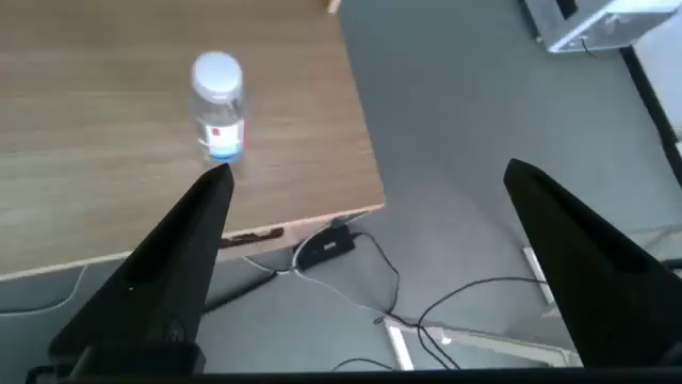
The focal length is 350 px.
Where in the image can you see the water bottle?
(218, 107)

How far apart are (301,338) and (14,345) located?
0.763 m

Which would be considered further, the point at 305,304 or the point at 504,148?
the point at 504,148

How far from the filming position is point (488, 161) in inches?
62.38

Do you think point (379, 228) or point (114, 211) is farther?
point (379, 228)

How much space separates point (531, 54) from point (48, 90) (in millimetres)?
2054

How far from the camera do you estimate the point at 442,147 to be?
151.9cm

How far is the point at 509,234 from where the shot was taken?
1527 mm

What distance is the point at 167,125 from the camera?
0.445m

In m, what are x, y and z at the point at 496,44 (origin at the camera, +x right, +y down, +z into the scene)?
(0.796, -0.741, 1.761)

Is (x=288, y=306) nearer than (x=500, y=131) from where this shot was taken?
Yes

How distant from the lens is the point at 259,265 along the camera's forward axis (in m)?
1.137

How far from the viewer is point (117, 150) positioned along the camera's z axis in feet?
1.377

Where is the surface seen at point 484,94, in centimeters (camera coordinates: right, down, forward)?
(69.3, -45.6, 166.3)

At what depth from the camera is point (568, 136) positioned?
1788 millimetres

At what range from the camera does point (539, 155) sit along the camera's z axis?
66.85 inches

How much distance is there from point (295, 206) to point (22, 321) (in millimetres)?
939

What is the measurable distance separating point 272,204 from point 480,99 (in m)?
1.474
